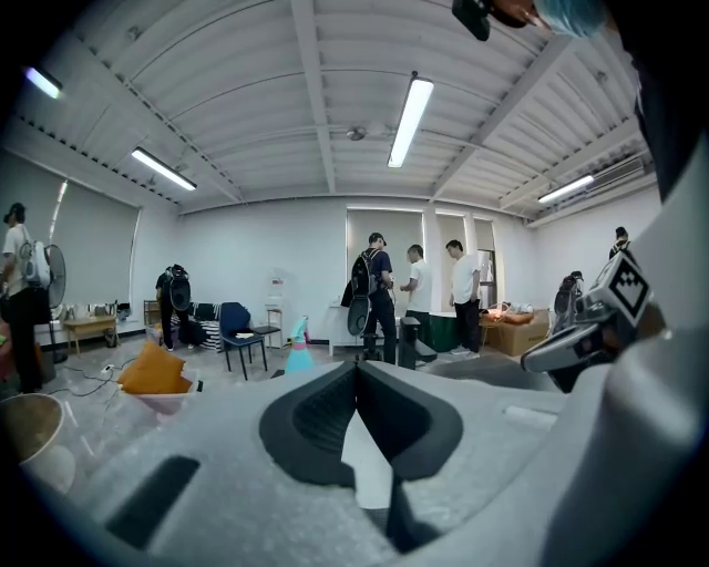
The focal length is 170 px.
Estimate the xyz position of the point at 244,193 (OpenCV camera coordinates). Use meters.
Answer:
(-2.290, -1.802, 2.831)

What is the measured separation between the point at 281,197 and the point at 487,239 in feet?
15.312

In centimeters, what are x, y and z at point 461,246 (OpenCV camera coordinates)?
(158.5, -51.6, 224.1)

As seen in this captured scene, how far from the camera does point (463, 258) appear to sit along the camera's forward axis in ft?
6.991

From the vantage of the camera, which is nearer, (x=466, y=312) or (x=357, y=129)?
(x=357, y=129)

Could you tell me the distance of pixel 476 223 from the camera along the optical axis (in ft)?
10.925

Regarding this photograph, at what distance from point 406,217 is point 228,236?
371.8 cm

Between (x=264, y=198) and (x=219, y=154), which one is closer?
(x=219, y=154)

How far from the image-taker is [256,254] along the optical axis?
2.951m

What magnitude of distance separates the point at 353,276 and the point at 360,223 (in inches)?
65.14

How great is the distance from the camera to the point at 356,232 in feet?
10.404

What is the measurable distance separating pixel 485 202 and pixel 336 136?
3.367 meters

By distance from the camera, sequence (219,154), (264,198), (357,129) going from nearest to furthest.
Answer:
(357,129) < (219,154) < (264,198)

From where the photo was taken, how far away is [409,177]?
266.9 centimetres

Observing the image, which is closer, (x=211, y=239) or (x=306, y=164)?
(x=306, y=164)

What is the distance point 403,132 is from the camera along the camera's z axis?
137.2 centimetres

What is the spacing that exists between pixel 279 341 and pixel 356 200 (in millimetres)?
2942

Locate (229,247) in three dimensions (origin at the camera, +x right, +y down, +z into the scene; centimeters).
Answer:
(-258.1, -68.3, 292.4)

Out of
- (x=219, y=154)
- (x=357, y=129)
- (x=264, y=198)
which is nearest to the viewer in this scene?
(x=357, y=129)

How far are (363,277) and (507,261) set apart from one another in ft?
12.528

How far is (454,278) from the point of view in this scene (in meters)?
2.247

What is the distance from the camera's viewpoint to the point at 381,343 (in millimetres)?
2456

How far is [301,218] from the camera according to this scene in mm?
3051
